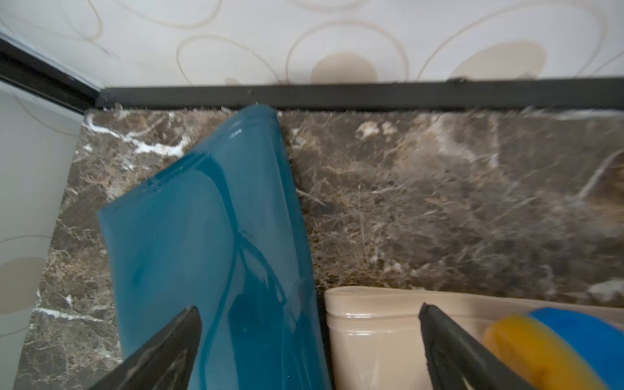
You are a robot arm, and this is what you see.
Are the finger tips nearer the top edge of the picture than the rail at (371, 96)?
no
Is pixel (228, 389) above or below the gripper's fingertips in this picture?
below
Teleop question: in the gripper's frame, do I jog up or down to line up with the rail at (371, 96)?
up
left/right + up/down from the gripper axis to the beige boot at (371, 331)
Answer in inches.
right by 1.3; down by 1.0
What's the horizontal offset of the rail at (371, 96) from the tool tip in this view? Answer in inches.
right by 2.0
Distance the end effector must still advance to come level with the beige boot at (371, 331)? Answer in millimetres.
11
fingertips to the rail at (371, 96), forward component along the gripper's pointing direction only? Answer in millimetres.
134
